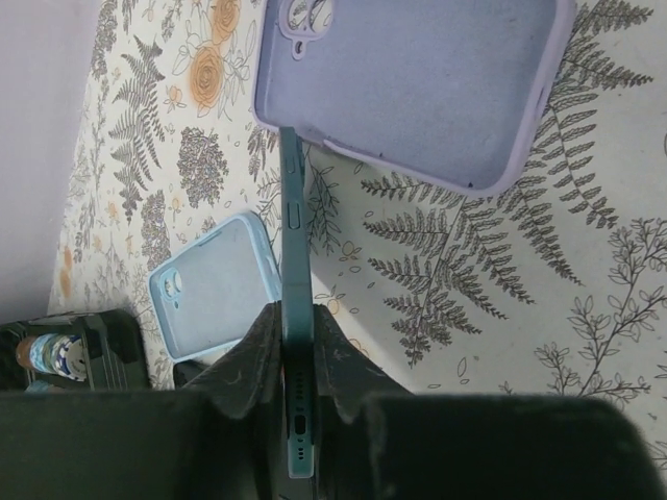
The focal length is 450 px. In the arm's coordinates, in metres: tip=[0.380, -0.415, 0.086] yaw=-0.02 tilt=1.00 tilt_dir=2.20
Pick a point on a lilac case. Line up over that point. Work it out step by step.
Lilac case: pixel (405, 82)
Spot straight below the gripper: (415, 279)
Gap right in the image ≈ -0.005 m
Gap up in the image ≈ 0.085 m
Image right, in the arm's axes = (cos(yaw), sin(yaw)) = (cos(-0.02), sin(-0.02)) = (1.000, -0.020)
Image up, in the arm's axes = (-sin(yaw), cos(yaw)) = (0.020, 1.000)
Move = gap right × image right + gap up × image up = -0.005 × (1.000, -0.020) + 0.085 × (0.020, 1.000) = (-0.003, 0.085) m
Goal = tip + move = (0.380, -0.415) + (-0.003, 0.085) = (0.377, -0.330) m
Distance to move = √((-0.003)² + 0.085²) = 0.085 m
Lined up already (within 0.02 m)? 0.085 ≥ 0.02, so no
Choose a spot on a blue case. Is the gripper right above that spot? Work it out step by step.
Blue case: pixel (213, 286)
Spot straight below the gripper: (415, 279)
Gap right in the image ≈ -0.158 m
Gap up in the image ≈ -0.027 m
Image right, in the arm's axes = (cos(yaw), sin(yaw)) = (cos(-0.02), sin(-0.02)) = (1.000, -0.020)
Image up, in the arm's axes = (-sin(yaw), cos(yaw)) = (0.020, 1.000)
Move = gap right × image right + gap up × image up = -0.158 × (1.000, -0.020) + (-0.027) × (0.020, 1.000) = (-0.159, -0.024) m
Goal = tip + move = (0.380, -0.415) + (-0.159, -0.024) = (0.221, -0.439) m
Distance to move = √((-0.159)² + (-0.024)²) = 0.161 m
Lined up (within 0.02 m)? 0.161 ≥ 0.02, so no
